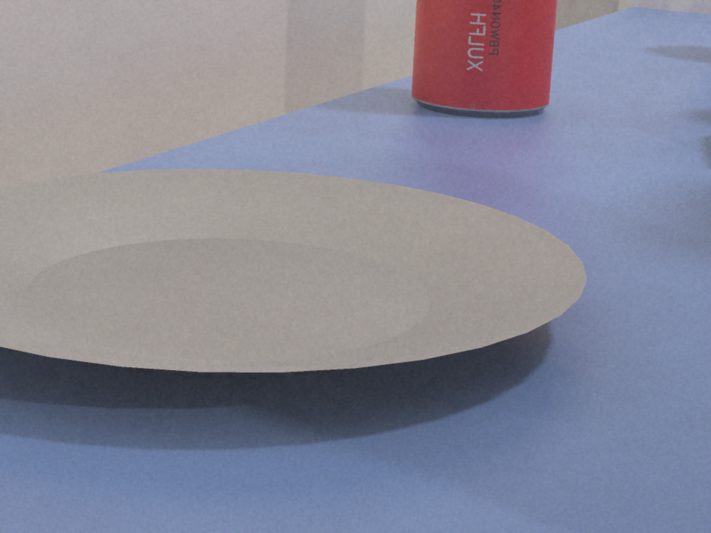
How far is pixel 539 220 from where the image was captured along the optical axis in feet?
1.958

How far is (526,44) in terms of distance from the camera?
789mm

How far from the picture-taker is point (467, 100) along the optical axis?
79.3cm

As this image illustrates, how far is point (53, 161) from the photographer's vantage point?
0.752 m

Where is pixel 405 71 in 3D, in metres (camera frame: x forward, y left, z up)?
(1.117, -0.036, 0.142)

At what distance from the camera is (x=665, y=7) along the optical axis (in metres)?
1.310

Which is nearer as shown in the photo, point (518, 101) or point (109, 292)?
point (109, 292)

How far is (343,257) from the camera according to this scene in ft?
1.711

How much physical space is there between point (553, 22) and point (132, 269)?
37.6 cm

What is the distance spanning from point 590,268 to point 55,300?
18.8cm

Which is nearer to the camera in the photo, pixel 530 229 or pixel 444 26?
pixel 530 229

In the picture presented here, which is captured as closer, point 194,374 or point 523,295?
point 194,374

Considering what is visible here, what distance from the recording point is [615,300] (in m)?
0.501

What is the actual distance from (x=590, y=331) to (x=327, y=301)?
0.081 metres

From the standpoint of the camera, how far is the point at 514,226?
519 mm

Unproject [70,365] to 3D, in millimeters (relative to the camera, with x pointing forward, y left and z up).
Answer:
(421, 78, -27)

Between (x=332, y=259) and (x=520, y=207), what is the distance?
12.5 cm
